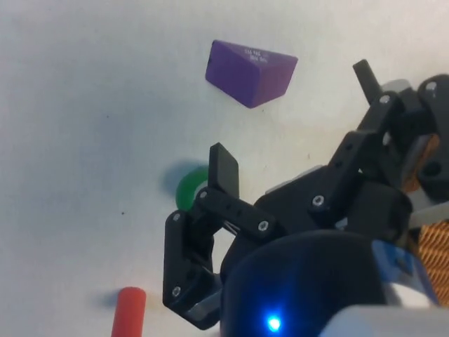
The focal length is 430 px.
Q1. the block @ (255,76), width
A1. About 3.7 centimeters.

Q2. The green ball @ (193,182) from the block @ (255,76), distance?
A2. About 9.8 centimeters.

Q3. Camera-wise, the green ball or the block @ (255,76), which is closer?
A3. The block.

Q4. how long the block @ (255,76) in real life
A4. About 5.8 centimeters.

